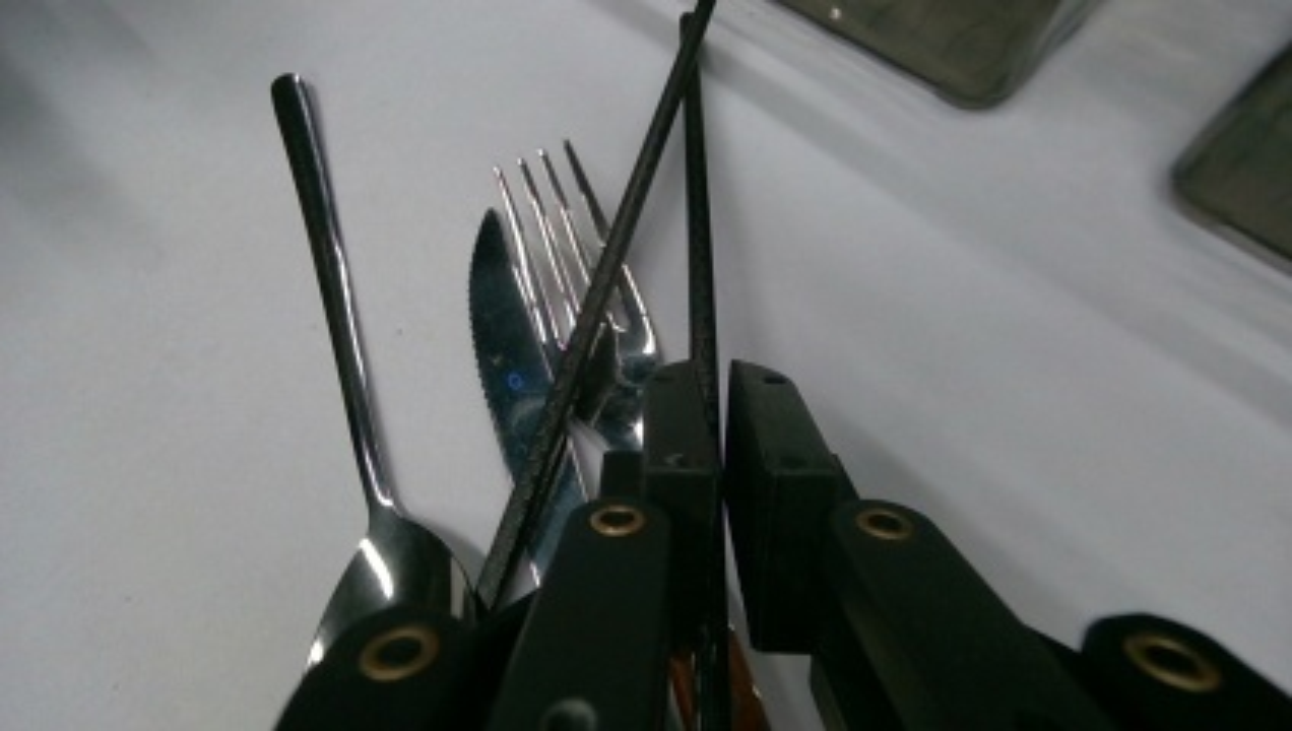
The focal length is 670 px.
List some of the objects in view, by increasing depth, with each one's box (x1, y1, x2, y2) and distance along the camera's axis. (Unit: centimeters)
1. silver metal spoon: [271, 73, 478, 667]; 12.9 cm
2. silver metal knife: [469, 210, 588, 582]; 14.4 cm
3. silver metal fork: [494, 140, 658, 451]; 15.6 cm

